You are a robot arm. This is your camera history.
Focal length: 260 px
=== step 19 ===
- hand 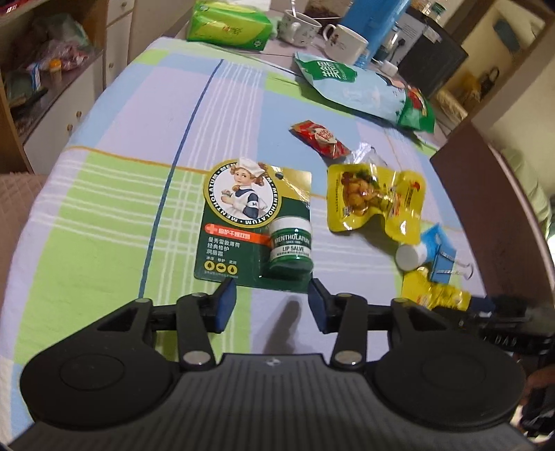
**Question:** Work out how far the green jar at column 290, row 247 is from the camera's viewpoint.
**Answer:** 17.0 cm.

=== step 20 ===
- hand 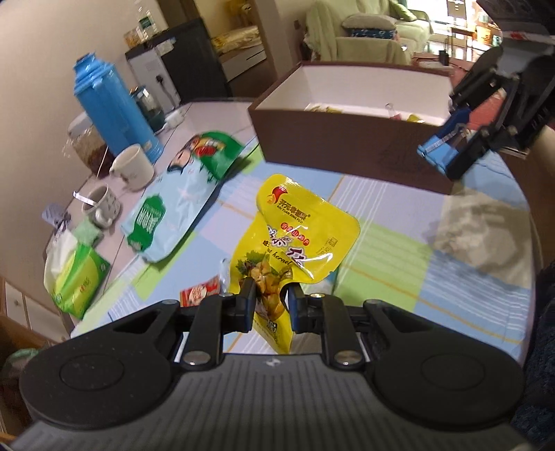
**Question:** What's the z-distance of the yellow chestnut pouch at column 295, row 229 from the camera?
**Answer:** 16.3 cm.

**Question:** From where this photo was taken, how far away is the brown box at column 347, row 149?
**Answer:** 37.2 cm.

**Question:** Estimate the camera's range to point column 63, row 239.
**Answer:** 38.4 cm.

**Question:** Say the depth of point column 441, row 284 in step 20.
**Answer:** 26.2 cm.

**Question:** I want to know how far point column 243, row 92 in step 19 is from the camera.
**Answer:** 29.1 cm.

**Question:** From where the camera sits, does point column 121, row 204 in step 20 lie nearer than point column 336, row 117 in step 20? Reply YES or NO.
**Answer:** NO.

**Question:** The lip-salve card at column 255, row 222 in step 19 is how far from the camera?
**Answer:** 20.3 cm.

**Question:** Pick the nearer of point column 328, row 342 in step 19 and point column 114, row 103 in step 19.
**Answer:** Point column 328, row 342 in step 19.

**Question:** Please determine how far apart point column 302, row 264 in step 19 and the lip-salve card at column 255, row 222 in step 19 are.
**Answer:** 5.6 cm.

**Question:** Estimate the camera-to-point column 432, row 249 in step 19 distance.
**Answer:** 24.2 cm.

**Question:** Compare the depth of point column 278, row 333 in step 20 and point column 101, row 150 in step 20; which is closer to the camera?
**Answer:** Point column 278, row 333 in step 20.

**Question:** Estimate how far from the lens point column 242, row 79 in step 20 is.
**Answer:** 294.3 cm.

